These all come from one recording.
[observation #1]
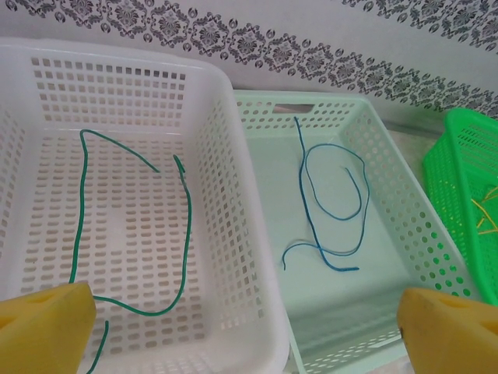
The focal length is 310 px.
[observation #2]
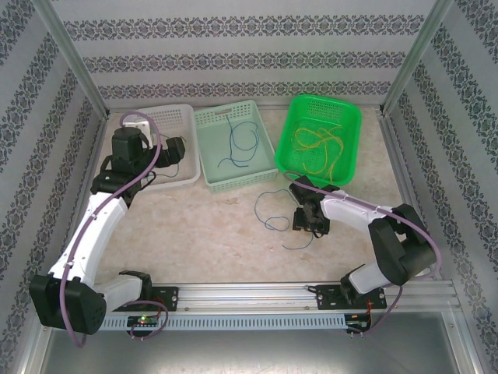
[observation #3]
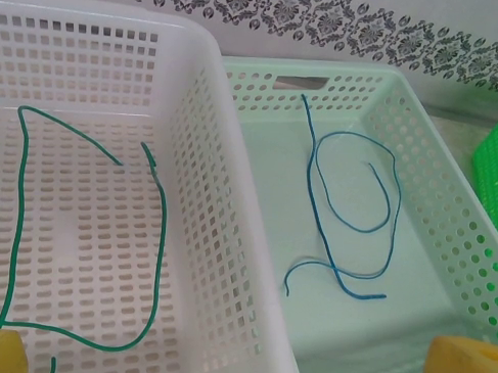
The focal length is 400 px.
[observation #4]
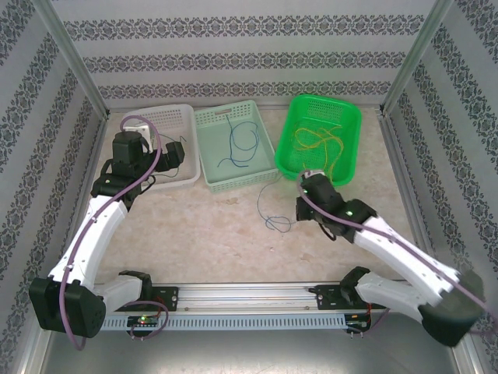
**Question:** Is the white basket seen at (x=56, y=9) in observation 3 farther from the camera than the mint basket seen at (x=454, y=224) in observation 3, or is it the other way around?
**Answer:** Looking at the white basket seen at (x=56, y=9) in observation 3 and the mint basket seen at (x=454, y=224) in observation 3, the one further back is the mint basket.

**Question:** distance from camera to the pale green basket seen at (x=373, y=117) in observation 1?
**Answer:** Looking through the camera, the pale green basket seen at (x=373, y=117) in observation 1 is about 18.3 inches away.

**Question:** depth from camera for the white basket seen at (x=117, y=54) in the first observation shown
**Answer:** Measured from the camera, the white basket seen at (x=117, y=54) in the first observation shown is 13.4 inches away.

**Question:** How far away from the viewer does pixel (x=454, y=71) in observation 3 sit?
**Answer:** The distance between the lens and pixel (x=454, y=71) in observation 3 is 23.6 inches.

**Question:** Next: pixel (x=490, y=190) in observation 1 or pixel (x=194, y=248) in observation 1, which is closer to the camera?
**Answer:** Of pixel (x=490, y=190) in observation 1 and pixel (x=194, y=248) in observation 1, the shallower in depth is pixel (x=194, y=248) in observation 1.

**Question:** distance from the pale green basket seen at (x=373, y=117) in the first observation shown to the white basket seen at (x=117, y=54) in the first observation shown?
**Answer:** A string stretched from the pale green basket seen at (x=373, y=117) in the first observation shown to the white basket seen at (x=117, y=54) in the first observation shown would measure 14.3 inches.

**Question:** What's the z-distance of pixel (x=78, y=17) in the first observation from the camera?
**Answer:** Pixel (x=78, y=17) in the first observation has a depth from the camera of 16.9 inches.

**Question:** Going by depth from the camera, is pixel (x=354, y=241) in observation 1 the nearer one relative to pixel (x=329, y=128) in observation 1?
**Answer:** yep

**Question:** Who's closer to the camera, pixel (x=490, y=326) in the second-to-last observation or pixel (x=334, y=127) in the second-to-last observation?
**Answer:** Of the two, pixel (x=490, y=326) in the second-to-last observation and pixel (x=334, y=127) in the second-to-last observation, the one nearest the camera is pixel (x=490, y=326) in the second-to-last observation.

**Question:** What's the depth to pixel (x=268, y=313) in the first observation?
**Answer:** The range from the camera to pixel (x=268, y=313) in the first observation is 9.7 inches.

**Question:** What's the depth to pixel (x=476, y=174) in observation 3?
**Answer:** The distance between the camera and pixel (x=476, y=174) in observation 3 comes out to 22.0 inches.

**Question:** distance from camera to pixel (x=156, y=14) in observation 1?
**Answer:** The distance between the camera and pixel (x=156, y=14) in observation 1 comes out to 17.0 inches.

